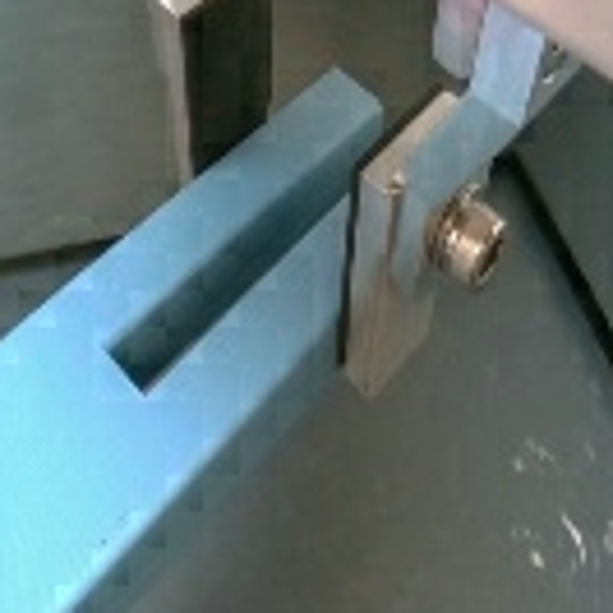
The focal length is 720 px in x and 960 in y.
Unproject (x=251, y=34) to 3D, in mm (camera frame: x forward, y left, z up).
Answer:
(148, 11, 41)

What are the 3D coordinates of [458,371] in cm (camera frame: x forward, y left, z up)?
(27.0, -5.6, -1.8)

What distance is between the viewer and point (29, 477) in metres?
0.110

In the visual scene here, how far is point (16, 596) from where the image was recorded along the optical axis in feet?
0.326

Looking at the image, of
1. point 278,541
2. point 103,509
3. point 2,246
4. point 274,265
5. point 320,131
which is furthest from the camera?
point 2,246

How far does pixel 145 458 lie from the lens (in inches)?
4.51

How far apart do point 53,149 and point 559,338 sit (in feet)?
0.660

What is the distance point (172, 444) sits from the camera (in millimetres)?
116

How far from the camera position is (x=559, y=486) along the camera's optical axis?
0.248 m

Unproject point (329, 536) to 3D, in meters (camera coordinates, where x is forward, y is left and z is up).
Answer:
(0.230, -0.007, -0.056)

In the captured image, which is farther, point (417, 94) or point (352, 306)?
point (417, 94)

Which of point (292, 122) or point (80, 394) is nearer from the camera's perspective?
point (80, 394)

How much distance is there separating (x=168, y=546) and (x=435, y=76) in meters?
0.228

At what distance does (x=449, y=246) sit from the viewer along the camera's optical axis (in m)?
0.123

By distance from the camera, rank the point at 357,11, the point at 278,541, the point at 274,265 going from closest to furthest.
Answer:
1. the point at 274,265
2. the point at 278,541
3. the point at 357,11

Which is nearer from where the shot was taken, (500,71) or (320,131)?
(500,71)

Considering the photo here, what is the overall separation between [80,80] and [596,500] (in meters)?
0.217

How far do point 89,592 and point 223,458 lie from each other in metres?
0.027

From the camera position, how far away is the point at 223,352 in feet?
0.417

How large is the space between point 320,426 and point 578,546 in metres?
0.090

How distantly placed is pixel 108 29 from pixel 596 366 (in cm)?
20.6

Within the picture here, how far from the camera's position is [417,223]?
0.120 meters

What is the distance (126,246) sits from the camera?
0.451 ft
